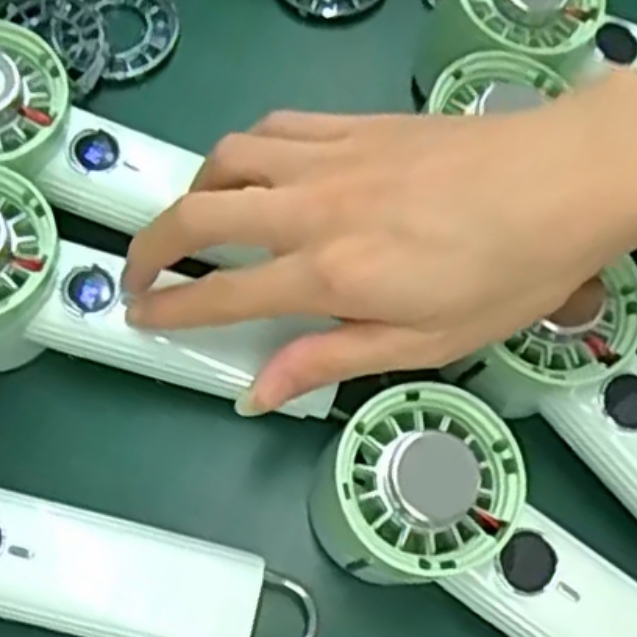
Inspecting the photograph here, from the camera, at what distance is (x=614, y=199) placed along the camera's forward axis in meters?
0.286

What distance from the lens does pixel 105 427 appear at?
14.81 inches

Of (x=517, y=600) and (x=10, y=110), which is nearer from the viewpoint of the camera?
(x=517, y=600)

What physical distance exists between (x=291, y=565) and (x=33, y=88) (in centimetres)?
21.2

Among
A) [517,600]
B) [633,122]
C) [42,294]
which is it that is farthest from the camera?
[42,294]

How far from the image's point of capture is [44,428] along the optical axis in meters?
0.372

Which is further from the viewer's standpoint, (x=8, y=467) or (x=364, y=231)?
(x=8, y=467)

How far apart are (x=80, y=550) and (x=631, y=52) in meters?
0.305

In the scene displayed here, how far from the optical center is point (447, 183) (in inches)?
11.57

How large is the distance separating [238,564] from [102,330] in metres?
0.101

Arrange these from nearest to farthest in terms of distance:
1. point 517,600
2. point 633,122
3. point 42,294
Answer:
point 633,122 → point 517,600 → point 42,294

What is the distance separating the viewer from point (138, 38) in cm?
44.7

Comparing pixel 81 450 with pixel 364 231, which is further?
pixel 81 450

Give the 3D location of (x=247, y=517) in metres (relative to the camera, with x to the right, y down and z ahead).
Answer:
(-0.028, 0.078, 0.366)

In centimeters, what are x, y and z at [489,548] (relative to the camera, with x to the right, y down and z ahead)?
(5.7, 7.6, 31.2)

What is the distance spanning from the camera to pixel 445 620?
0.358 m

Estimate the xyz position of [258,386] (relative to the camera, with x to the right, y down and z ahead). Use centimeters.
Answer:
(-2.0, 2.3, 31.6)

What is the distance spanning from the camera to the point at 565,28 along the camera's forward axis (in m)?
0.397

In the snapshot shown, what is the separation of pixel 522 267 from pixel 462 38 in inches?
5.99

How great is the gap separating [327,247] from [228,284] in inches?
1.54

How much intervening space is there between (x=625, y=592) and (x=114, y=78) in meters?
0.308

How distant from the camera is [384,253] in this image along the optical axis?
0.969 ft

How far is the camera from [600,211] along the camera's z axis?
0.943ft
